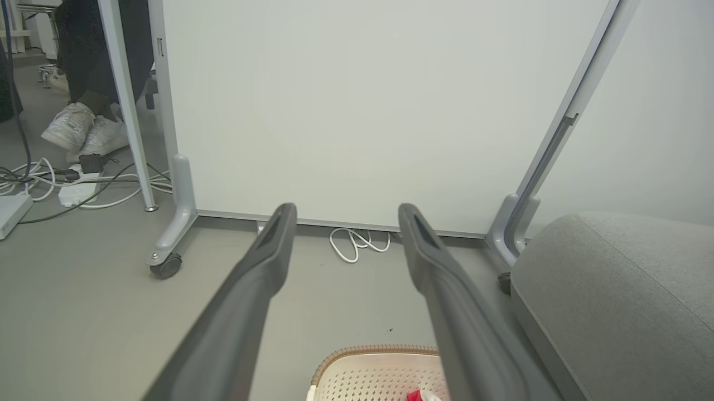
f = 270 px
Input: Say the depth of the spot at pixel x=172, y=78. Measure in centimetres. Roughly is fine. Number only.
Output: 59
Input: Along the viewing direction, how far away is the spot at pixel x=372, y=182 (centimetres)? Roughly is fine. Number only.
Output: 76
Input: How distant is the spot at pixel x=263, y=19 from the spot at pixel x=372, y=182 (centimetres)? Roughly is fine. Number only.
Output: 46
